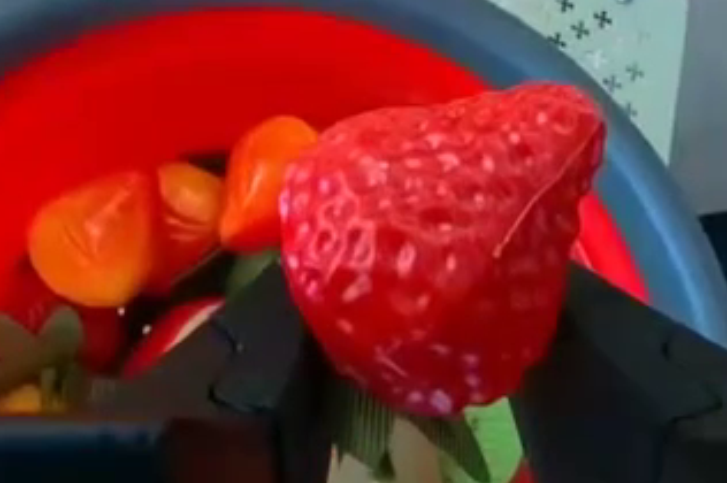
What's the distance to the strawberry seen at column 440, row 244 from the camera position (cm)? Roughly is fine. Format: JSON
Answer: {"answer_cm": 7}
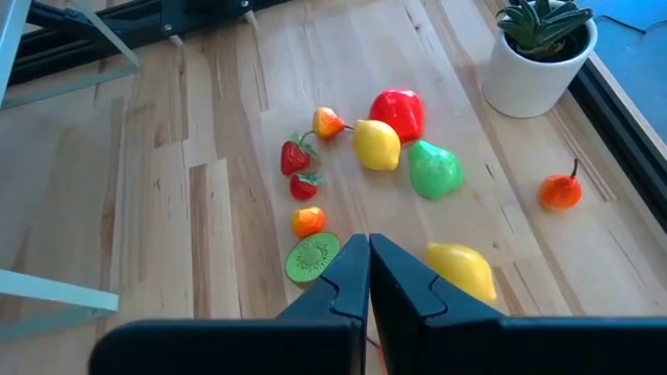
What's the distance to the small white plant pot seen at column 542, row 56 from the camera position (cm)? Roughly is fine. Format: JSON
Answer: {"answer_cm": 28}
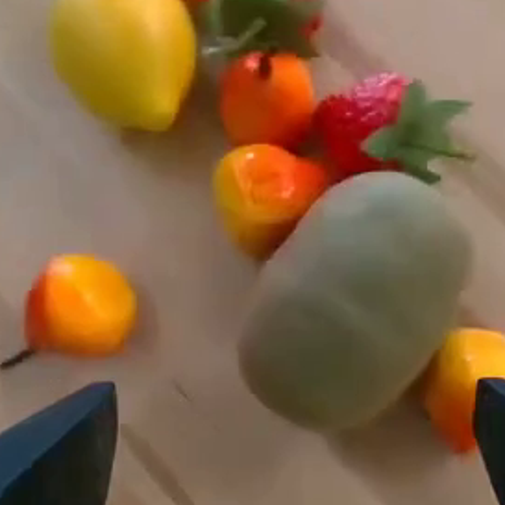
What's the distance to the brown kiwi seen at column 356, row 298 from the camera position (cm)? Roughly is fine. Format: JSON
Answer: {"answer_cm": 15}
